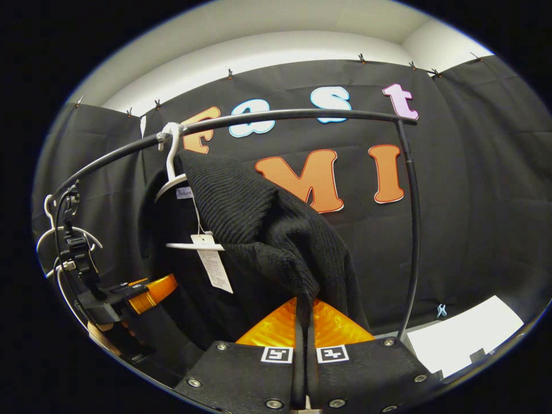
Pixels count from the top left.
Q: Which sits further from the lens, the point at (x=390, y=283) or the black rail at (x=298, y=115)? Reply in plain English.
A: Checking the black rail at (x=298, y=115) against the point at (x=390, y=283), the farther from the camera turns out to be the point at (x=390, y=283).
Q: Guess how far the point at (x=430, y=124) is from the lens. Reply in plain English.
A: The estimated depth of the point at (x=430, y=124) from the camera is 0.691 m.
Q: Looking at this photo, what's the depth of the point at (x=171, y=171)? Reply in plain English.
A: In this image, the depth of the point at (x=171, y=171) is roughly 0.238 m.
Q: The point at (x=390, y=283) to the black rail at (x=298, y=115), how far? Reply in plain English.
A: The distance separating the point at (x=390, y=283) and the black rail at (x=298, y=115) is roughly 1.063 m.
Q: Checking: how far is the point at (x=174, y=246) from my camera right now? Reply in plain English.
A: Measured from the camera, the point at (x=174, y=246) is 0.264 m away.
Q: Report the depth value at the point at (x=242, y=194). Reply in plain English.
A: The distance from the camera to the point at (x=242, y=194) is 0.150 m.
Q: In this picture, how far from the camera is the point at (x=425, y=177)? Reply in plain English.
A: Seen from the camera, the point at (x=425, y=177) lies at a depth of 0.735 m.
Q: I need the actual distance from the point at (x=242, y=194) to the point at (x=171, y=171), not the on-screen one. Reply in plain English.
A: A string stretched from the point at (x=242, y=194) to the point at (x=171, y=171) would measure 0.165 m.
